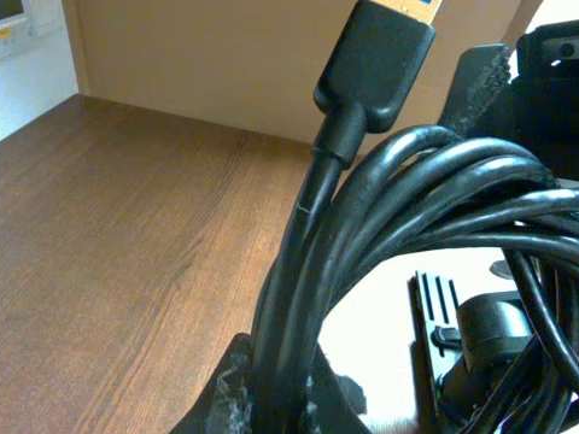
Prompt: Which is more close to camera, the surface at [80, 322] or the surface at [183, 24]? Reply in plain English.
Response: Should be the surface at [80, 322].

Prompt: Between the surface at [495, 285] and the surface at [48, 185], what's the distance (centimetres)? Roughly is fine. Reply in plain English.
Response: The distance is about 73 centimeters.

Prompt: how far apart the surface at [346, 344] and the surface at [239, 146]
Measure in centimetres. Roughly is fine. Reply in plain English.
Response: Around 49 centimeters, point to point.

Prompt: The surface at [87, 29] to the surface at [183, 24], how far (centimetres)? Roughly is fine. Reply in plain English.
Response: approx 22 centimeters

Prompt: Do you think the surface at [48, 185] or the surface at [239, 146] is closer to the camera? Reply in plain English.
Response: Should be the surface at [48, 185].

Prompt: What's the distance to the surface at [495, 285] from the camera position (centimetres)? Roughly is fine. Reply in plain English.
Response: The depth is 62 centimeters.

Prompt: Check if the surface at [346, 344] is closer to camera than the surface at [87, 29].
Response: Yes

